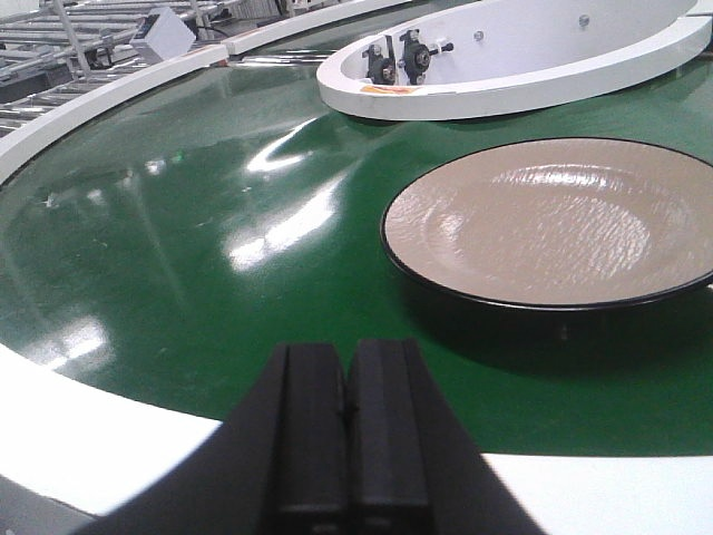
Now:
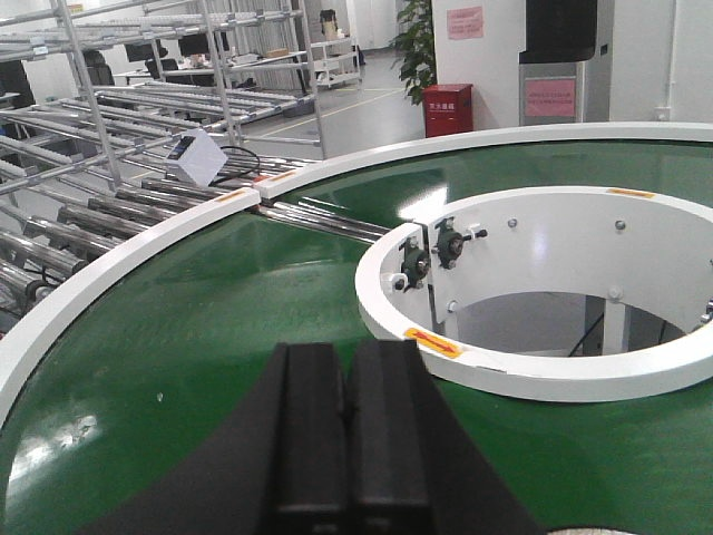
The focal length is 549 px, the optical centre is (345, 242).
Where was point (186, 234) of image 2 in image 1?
[152, 86]
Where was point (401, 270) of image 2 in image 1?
[366, 77]
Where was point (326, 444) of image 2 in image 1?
on the gripper
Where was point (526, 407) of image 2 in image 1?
[478, 123]
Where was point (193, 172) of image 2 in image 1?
[161, 50]
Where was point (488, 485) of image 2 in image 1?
on the gripper
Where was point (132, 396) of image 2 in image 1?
[106, 181]
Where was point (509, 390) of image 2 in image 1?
[462, 111]
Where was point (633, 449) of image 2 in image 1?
[575, 127]
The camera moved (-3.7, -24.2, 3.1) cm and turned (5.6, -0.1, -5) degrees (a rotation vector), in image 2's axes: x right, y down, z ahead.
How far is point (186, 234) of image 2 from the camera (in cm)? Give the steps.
Same point in image 1: (152, 86)
Lens distortion: small
Without the rotation = (152, 86) rotated by (-5.6, 0.1, 5) degrees = (169, 127)
Shift in y = 127 - 234 = -107 px
Pixels from centre = 127 - 242 = -115 px
Depth = (focal length * move down - pixels from centre * move ahead) / shift = (549 * (-24.2) - (-115) * 3.1) / (-107) = (-13285.8 - (-356.5)) / (-107) = -12929.3 / (-107) = 120.8 cm
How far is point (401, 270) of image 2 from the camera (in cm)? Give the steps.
Same point in image 1: (366, 77)
Lens distortion: small
Without the rotation = (366, 77) rotated by (-5.6, 0.1, 5) degrees = (378, 136)
Shift in y = 136 - 270 = -134 px
Pixels from centre = 136 - 242 = -106 px
Depth = (focal length * move down - pixels from centre * move ahead) / shift = (549 * (-24.2) - (-106) * 3.1) / (-134) = (-13285.8 - (-328.6)) / (-134) = -12957.2 / (-134) = 96.7 cm
